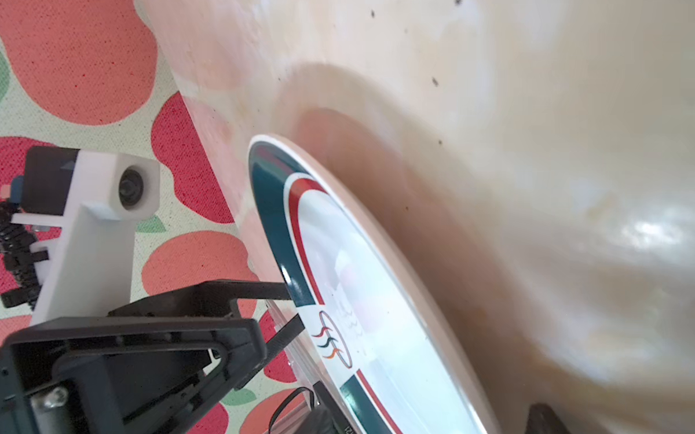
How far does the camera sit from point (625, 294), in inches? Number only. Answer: 2.2
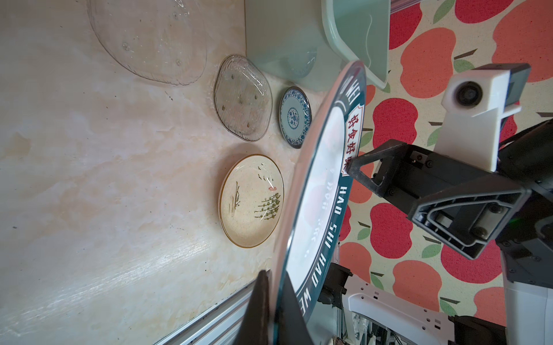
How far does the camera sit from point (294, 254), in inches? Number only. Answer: 5.1
